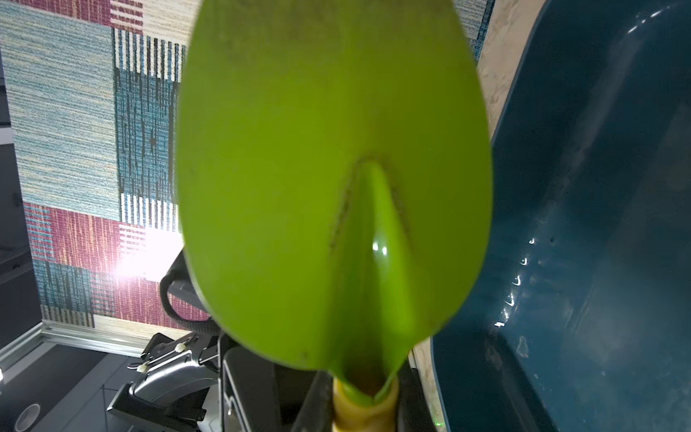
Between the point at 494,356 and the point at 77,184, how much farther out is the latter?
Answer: around 395 millimetres
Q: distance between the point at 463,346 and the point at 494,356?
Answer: around 31 millimetres
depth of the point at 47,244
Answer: around 737 millimetres
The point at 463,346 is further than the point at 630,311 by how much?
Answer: around 131 millimetres
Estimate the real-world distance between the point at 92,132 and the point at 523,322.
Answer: around 868 millimetres
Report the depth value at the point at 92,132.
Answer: around 646 millimetres
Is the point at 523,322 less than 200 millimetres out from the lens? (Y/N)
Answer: N
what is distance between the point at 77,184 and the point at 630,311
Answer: around 966 millimetres
